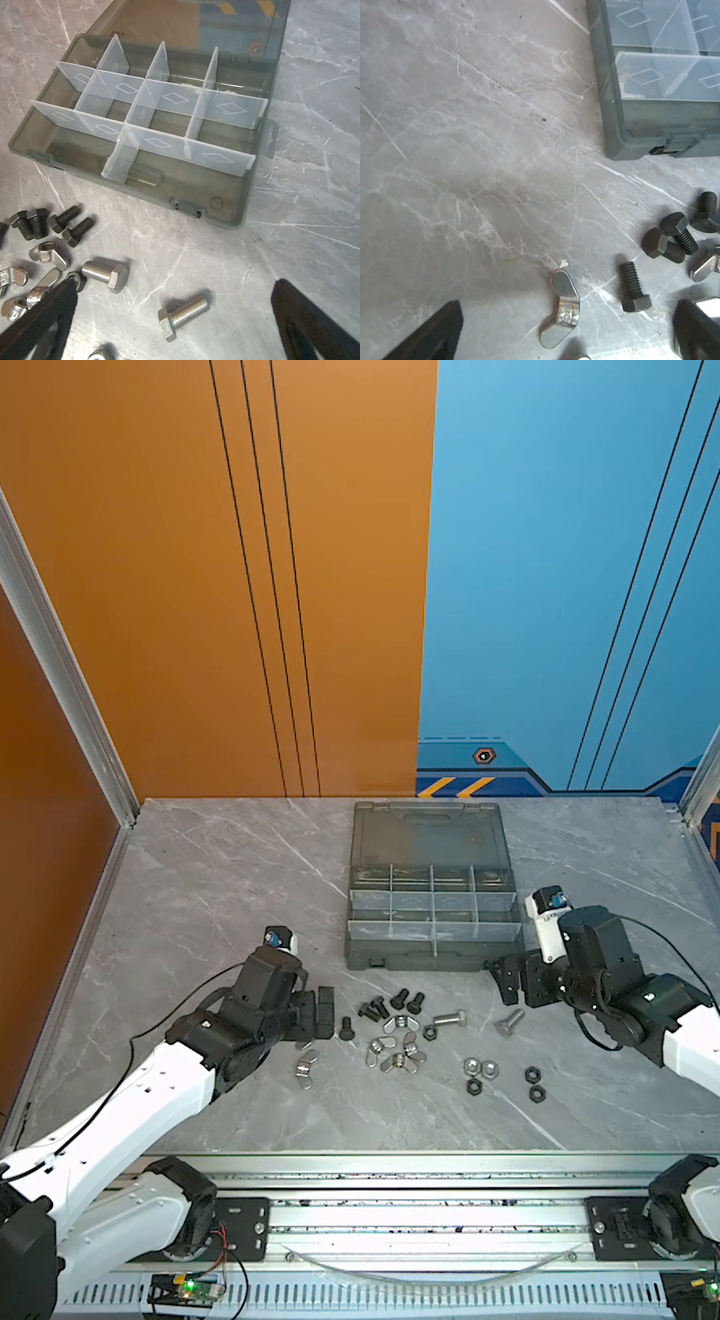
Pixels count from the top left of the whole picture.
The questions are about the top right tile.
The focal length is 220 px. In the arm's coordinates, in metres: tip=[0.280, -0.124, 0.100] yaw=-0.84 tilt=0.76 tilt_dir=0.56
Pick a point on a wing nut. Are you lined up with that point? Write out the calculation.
Wing nut: pixel (561, 308)
Going straight down, the gripper lands at: (549, 287)
Error right in the image ~ 0.009 m
Error up in the image ~ -0.012 m
Image right, in the arm's axes = (cos(yaw), sin(yaw)) = (cos(-0.84), sin(-0.84)) = (0.667, -0.745)
Image up, in the arm's axes = (-sin(yaw), cos(yaw)) = (0.745, 0.667)
Move = error right * image right + error up * image up = 0.009 * (0.667, -0.745) + (-0.012) * (0.745, 0.667) = (-0.003, -0.015) m
Goal = tip + move = (0.280, -0.124) + (-0.003, -0.015) = (0.277, -0.139) m
Length of the move = sqrt((-0.003)**2 + (-0.015)**2) = 0.015 m
Lined up (within 0.02 m)? 0.015 < 0.02, so yes
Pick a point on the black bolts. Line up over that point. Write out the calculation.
Black bolts: pixel (633, 288)
Going straight down, the gripper lands at: (549, 287)
Error right in the image ~ 0.066 m
Error up in the image ~ 0.000 m
Image right, in the arm's axes = (cos(yaw), sin(yaw)) = (cos(-0.84), sin(-0.84)) = (0.667, -0.745)
Image up, in the arm's axes = (-sin(yaw), cos(yaw)) = (0.745, 0.667)
Move = error right * image right + error up * image up = 0.066 * (0.667, -0.745) + 0.000 * (0.745, 0.667) = (0.044, -0.049) m
Goal = tip + move = (0.280, -0.124) + (0.044, -0.049) = (0.324, -0.173) m
Length of the move = sqrt(0.044**2 + (-0.049)**2) = 0.066 m
Lined up to begin with (within 0.02 m)? 0.066 >= 0.02, so no
